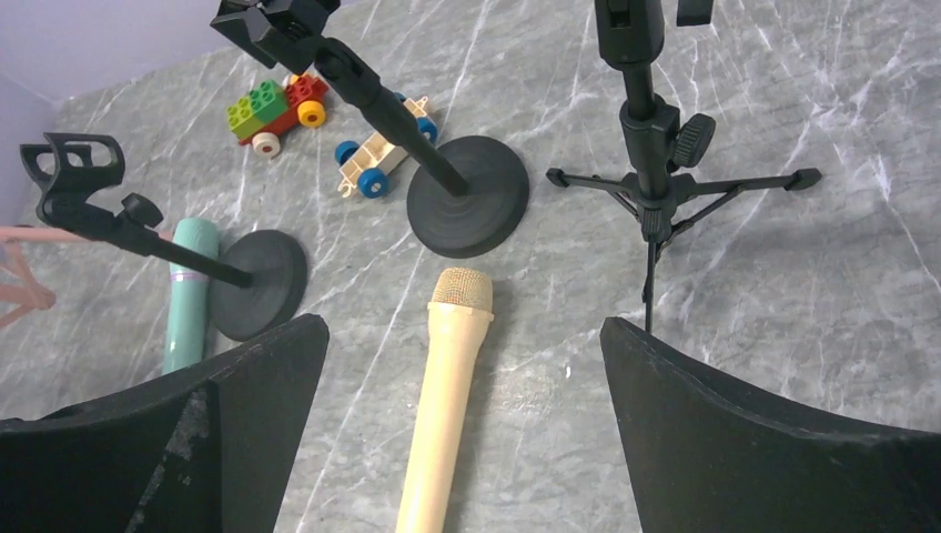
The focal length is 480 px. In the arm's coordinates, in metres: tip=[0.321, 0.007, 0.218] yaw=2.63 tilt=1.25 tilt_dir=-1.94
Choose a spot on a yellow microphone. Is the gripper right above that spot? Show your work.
Yellow microphone: at (444, 411)
Where the gripper would land: (593, 389)
Offset right in the picture ≈ -0.096 m
Offset up in the picture ≈ -0.014 m
Picture right, in the arm's axes = (cos(yaw), sin(yaw)) = (cos(2.63), sin(2.63)) = (-0.872, 0.490)
Picture up, in the arm's axes = (-sin(yaw), cos(yaw)) = (-0.490, -0.872)
Move = offset right × picture right + offset up × picture up = -0.096 × (-0.872, 0.490) + (-0.014) × (-0.490, -0.872) = (0.091, -0.035) m
Target = tip + move = (0.321, 0.007) + (0.091, -0.035) = (0.412, -0.028) m
Length of the move = √(0.091² + (-0.035)²) = 0.097 m
Lined up (within 0.02 m)? 0.097 ≥ 0.02, so no
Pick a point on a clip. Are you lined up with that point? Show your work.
Clip: at (277, 22)
Where the gripper would land: (593, 389)
Offset right in the picture ≈ -0.088 m
Offset up in the picture ≈ 0.145 m
Picture right, in the arm's axes = (cos(yaw), sin(yaw)) = (cos(2.63), sin(2.63)) = (-0.872, 0.490)
Picture up, in the arm's axes = (-sin(yaw), cos(yaw)) = (-0.490, -0.872)
Move = offset right × picture right + offset up × picture up = -0.088 × (-0.872, 0.490) + 0.145 × (-0.490, -0.872) = (0.006, -0.170) m
Target = tip + move = (0.321, 0.007) + (0.006, -0.170) = (0.327, -0.163) m
Length of the move = √(0.006² + (-0.170)²) = 0.170 m
Lined up (within 0.02 m)? 0.170 ≥ 0.02, so no
